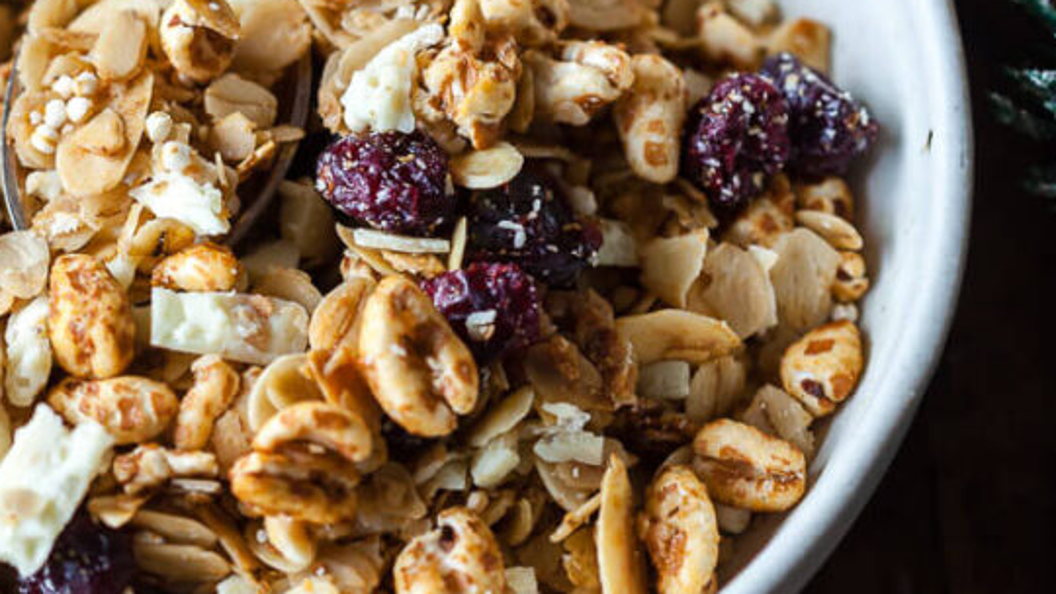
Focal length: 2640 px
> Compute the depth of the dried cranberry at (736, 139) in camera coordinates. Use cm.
It's roughly 33.4 cm from the lens.
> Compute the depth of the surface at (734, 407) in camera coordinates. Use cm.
It's roughly 33.2 cm from the lens.
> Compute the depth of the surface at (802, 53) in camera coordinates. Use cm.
It's roughly 35.7 cm from the lens.
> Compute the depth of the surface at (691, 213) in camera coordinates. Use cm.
It's roughly 33.9 cm from the lens.
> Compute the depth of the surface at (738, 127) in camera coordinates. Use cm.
It's roughly 33.4 cm from the lens.
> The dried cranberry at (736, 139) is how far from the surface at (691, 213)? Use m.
I'd say 0.012 m.
